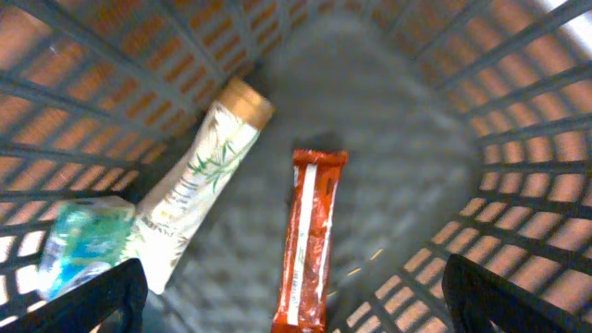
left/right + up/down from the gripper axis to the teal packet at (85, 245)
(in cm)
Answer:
16 centimetres left and 8 centimetres down
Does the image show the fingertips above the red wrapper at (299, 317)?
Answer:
Yes
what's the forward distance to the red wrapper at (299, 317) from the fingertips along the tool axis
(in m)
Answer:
Approx. 0.11 metres
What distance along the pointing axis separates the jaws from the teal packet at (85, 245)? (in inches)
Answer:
Approx. 4 inches
